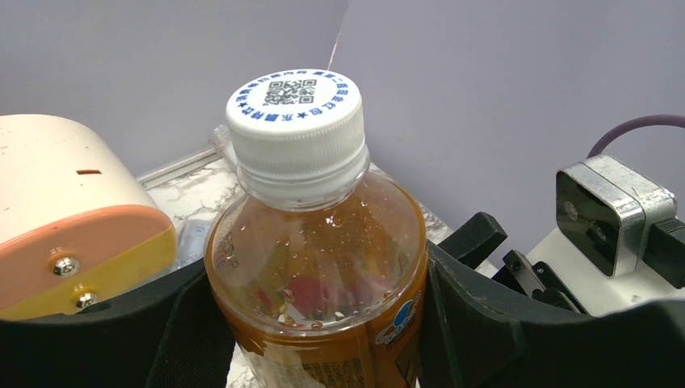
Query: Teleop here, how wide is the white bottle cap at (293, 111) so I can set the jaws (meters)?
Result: Approx. 0.029 meters.
